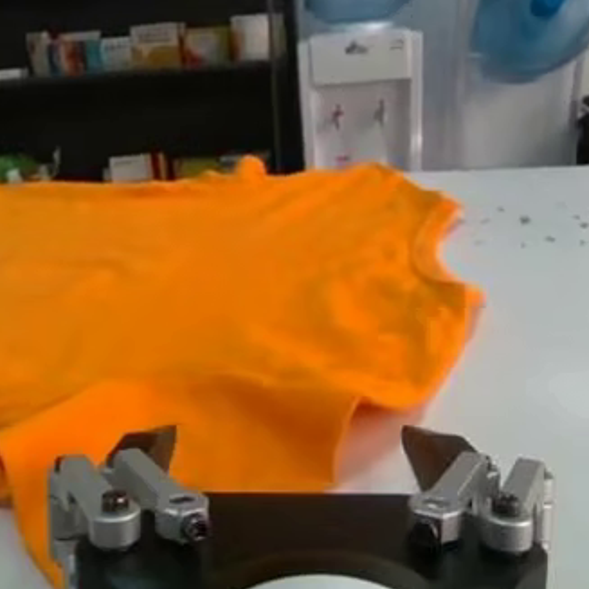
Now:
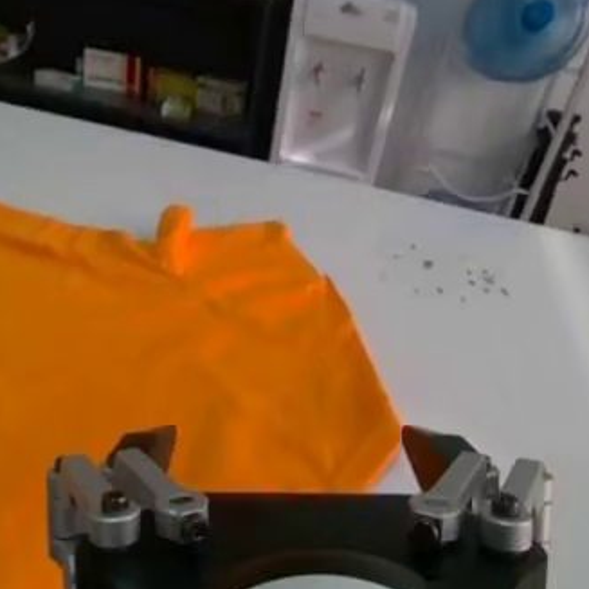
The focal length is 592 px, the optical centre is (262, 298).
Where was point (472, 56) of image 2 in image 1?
[489, 61]
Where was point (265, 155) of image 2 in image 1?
hidden
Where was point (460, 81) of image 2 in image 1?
[481, 97]
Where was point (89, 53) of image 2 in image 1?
[113, 161]
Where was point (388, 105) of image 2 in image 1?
[415, 129]
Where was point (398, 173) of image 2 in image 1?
hidden
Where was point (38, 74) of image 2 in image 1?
hidden
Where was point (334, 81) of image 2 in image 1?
[355, 121]
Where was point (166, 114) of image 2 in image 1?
hidden
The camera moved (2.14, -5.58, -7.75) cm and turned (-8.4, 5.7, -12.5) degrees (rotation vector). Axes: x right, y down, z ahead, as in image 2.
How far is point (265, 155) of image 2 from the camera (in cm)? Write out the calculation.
In image 1: hidden, so can't triangulate
Estimated depth ≈ 173.7 cm
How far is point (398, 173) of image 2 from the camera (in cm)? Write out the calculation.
In image 1: hidden, so can't triangulate
Estimated depth ≈ 186.9 cm
